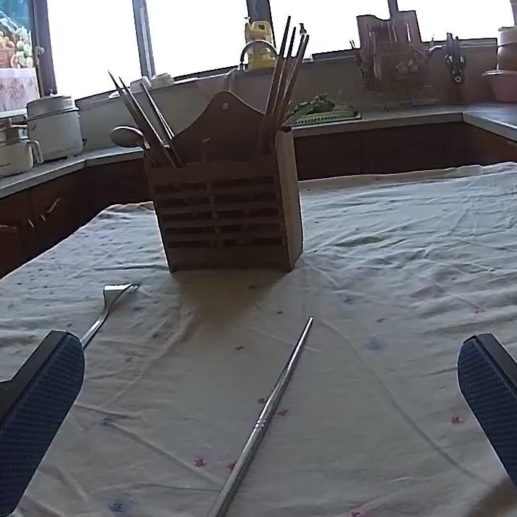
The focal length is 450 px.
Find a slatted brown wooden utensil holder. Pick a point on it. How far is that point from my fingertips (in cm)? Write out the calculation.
Where the fingertips would meet: pixel (272, 327), depth ≈ 12.9 cm
Slatted brown wooden utensil holder: pixel (229, 208), depth ≈ 44.5 cm
Forward = object depth − fingertip depth = 44.5 − 12.9 = 31.6 cm
Right of the fingertips ≈ -4.0 cm
Down from the fingertips ≈ -3.2 cm
Distance = √(forward² + right² + down²) = √(31.6² + (-4.0)² + (-3.2)²) = 32.0 cm
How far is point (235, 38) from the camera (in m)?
2.188
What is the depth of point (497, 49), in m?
1.672
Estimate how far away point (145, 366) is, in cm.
29.7
